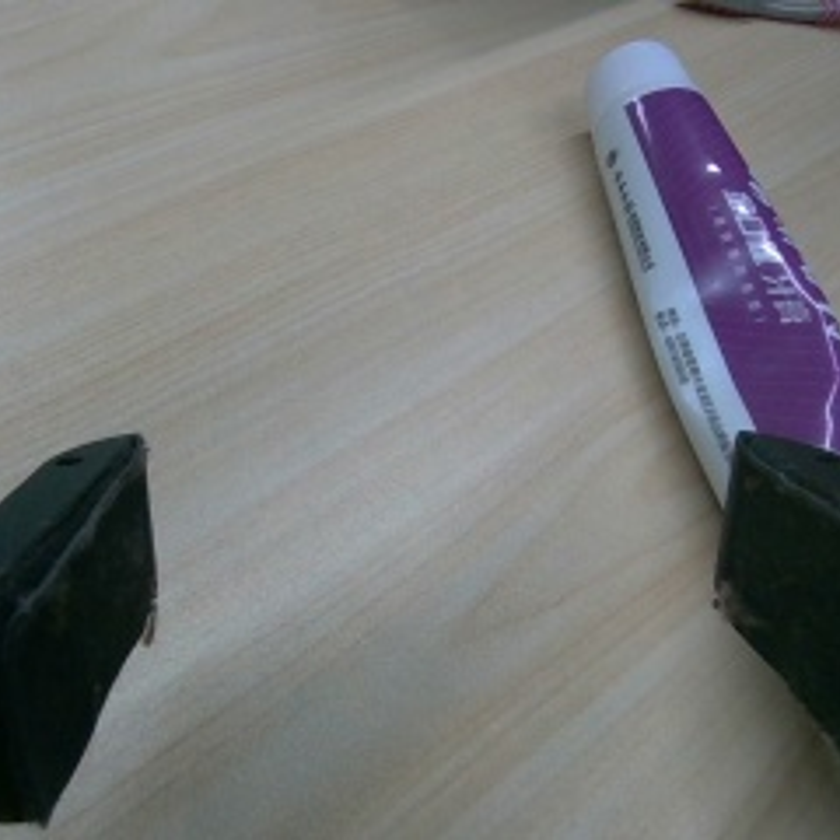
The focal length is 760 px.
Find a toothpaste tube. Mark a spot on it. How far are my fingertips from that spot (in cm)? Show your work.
Where the fingertips would meet: at (442, 470), depth ≈ 11.4 cm
Toothpaste tube: at (736, 295), depth ≈ 16.1 cm
Forward = object depth - fingertip depth = 16.1 - 11.4 = 4.7 cm
Right of the fingertips ≈ 6.7 cm
Down from the fingertips ≈ -3.4 cm
Distance = sqrt(forward^2 + right^2 + down^2) = sqrt(4.7^2 + 6.7^2 + (-3.4)^2) = 8.9 cm
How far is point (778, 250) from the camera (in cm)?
16.5
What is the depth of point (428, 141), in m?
0.210
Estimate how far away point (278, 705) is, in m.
0.123
